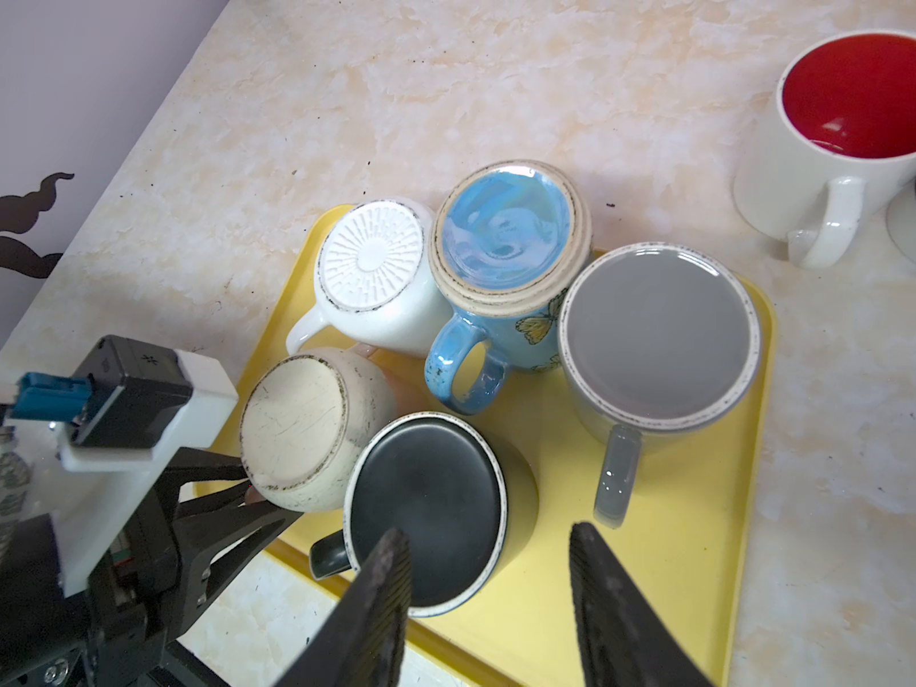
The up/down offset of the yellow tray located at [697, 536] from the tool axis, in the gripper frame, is 4.5 in down.
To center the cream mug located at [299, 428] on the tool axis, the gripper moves 3.9 in left and 2.1 in down.
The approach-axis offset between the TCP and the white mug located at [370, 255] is 6.8 in.
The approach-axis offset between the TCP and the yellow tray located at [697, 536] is 3.3 in.
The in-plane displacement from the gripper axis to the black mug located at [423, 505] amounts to 1.1 in left and 2.4 in down.
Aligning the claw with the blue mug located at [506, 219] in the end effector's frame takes 0.5 in right and 1.8 in up.
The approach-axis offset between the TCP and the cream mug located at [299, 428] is 4.0 in.
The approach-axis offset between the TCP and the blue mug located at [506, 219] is 5.2 in.
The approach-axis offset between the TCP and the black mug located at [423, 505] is 2.4 in.
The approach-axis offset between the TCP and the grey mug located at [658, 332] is 3.0 in.
